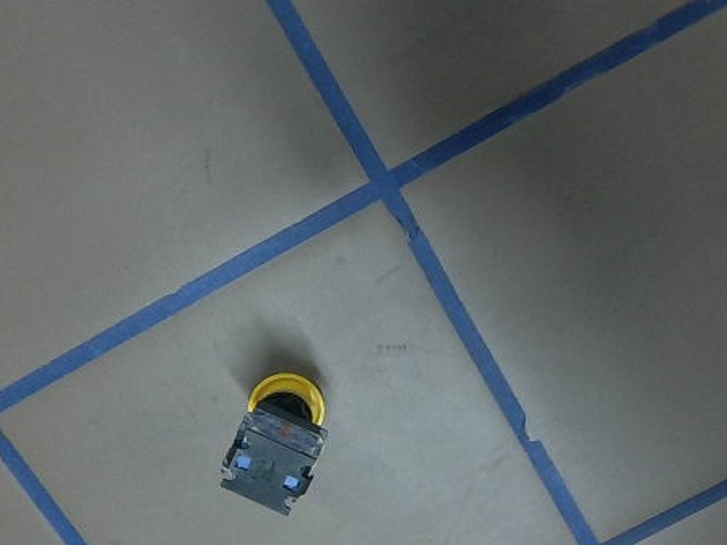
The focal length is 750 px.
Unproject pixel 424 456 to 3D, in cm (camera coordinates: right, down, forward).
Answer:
(3.3, 9.9, 40.0)

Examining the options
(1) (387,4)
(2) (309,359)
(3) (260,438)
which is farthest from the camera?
(2) (309,359)

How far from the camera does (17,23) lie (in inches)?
14.21

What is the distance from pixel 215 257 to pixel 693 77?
251mm

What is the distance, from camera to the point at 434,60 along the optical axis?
0.362m

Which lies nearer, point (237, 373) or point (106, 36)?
point (106, 36)

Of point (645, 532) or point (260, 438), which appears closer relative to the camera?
point (260, 438)

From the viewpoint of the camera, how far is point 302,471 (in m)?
0.324

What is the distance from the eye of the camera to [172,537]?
1.345ft

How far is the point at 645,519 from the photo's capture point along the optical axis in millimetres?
407

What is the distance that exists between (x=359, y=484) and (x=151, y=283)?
0.152m

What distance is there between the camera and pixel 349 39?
361 millimetres

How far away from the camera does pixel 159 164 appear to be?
37.2 centimetres

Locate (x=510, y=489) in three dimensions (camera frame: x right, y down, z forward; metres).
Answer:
(0.080, 0.118, 0.404)

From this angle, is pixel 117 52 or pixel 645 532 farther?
pixel 645 532

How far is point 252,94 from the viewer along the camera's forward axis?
36.6 centimetres

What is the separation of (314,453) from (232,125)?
0.527 feet

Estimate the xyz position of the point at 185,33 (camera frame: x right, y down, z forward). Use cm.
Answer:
(-8.3, -11.2, 36.1)

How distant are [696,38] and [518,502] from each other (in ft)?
0.837

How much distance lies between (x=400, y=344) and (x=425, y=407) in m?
0.038

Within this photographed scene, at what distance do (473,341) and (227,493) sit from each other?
0.155 metres

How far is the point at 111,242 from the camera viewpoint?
38.0cm

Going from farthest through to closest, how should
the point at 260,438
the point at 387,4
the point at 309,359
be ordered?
1. the point at 309,359
2. the point at 387,4
3. the point at 260,438
